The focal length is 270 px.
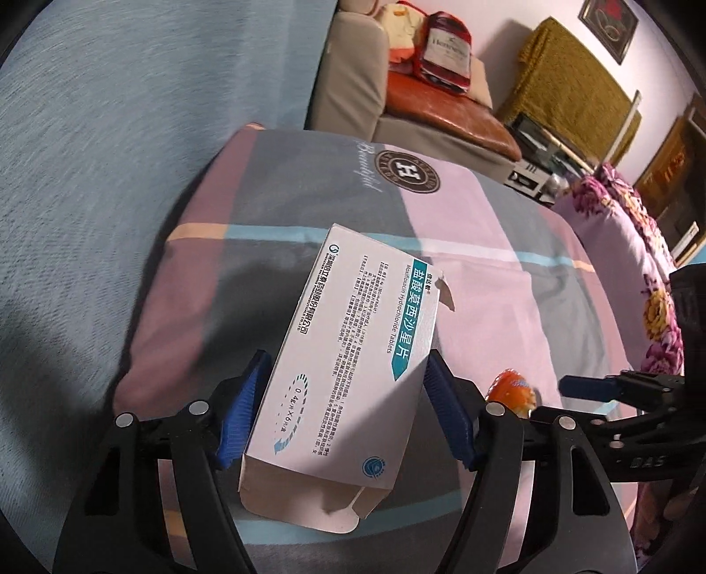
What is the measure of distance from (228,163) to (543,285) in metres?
0.36

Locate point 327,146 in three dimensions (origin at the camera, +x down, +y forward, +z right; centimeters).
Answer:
(-16.0, 28.0, -2.1)

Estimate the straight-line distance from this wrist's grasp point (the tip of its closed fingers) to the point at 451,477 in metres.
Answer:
0.11

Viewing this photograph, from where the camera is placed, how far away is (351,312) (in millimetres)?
109

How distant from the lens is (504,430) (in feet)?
0.20

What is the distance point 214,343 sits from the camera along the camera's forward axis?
0.471 ft

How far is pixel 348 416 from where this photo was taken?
0.09 m

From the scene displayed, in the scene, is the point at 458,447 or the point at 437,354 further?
the point at 437,354

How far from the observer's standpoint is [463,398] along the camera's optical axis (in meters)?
0.08

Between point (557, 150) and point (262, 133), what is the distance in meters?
1.62

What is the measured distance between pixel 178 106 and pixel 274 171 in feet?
0.38

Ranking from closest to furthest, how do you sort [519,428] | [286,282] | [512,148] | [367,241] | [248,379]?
[519,428]
[248,379]
[367,241]
[286,282]
[512,148]

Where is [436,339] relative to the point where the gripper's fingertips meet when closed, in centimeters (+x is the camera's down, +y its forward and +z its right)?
(0.2, 5.2, 6.4)

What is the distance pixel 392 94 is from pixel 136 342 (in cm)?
101.1

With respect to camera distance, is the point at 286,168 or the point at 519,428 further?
the point at 286,168

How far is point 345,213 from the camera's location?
22.7cm

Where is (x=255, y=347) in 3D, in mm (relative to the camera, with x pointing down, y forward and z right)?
(35, 149, -53)

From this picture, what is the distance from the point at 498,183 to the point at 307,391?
0.40 m

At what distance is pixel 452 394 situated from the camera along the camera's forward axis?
0.270 feet

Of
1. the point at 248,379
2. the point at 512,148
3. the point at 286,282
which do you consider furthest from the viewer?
the point at 512,148

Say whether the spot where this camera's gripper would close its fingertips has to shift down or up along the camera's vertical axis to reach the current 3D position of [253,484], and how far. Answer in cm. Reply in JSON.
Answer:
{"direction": "down", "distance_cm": 4.7}

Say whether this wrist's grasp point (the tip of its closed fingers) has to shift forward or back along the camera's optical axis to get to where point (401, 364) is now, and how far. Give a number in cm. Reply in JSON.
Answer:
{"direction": "back", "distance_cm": 2.6}

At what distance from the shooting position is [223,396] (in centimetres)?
7.8

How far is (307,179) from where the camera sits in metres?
0.24

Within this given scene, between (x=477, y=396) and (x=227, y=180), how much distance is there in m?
0.25

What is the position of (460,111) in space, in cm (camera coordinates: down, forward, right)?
(-68.8, 83.2, 45.2)

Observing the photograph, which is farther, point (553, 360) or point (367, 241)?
point (553, 360)
